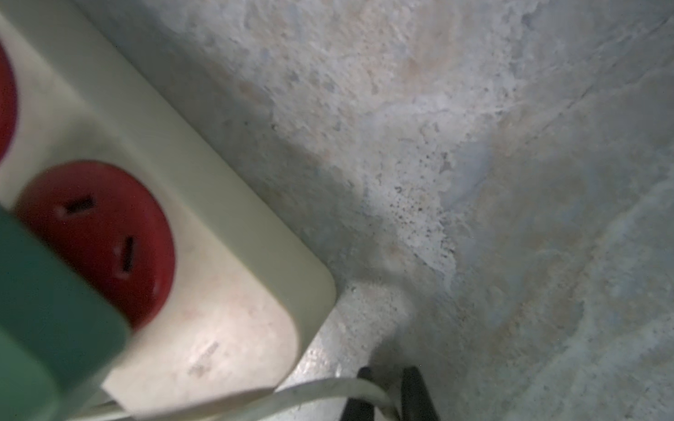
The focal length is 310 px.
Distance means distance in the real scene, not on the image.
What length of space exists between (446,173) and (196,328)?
0.241 ft

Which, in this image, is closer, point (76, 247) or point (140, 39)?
point (76, 247)

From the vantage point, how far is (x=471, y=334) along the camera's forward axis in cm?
9.1

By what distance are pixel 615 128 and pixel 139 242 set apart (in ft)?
0.40

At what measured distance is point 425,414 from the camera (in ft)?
0.23

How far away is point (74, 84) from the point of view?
75 millimetres

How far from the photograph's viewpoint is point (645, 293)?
7.9cm

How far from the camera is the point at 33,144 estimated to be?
78mm

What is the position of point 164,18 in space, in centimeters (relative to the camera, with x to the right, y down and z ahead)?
(-5.0, -5.3, 10.0)

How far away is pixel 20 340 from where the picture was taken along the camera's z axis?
0.177 ft

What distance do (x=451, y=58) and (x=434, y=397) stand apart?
97 millimetres

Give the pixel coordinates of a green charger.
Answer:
(8, 319)

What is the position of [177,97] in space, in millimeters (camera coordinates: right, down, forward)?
(-47, -32, 102)

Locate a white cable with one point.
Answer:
(316,390)

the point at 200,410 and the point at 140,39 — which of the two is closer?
the point at 200,410

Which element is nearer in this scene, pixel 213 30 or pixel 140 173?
pixel 140 173

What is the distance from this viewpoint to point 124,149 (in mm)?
73

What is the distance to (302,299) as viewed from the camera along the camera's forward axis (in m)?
0.07

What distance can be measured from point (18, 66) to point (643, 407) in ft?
0.60
